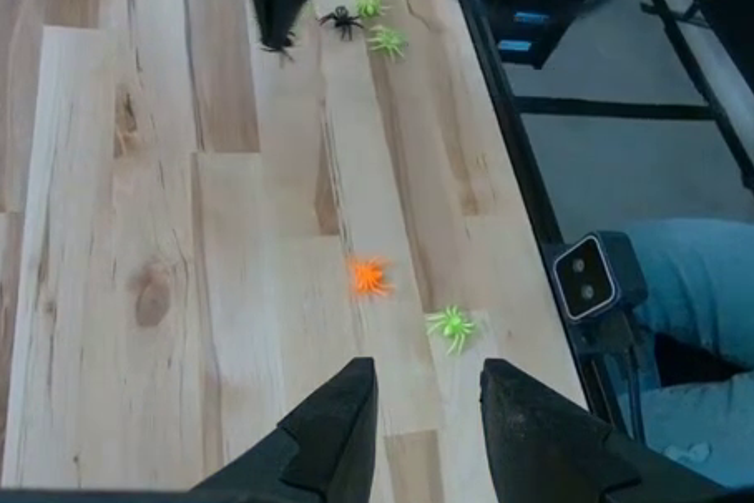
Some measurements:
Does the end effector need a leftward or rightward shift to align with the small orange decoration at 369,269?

left

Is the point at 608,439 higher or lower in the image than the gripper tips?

lower

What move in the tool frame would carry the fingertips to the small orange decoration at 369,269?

left 2.1 cm; down 4.5 cm; forward 22.4 cm

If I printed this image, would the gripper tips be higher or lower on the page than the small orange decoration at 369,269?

lower

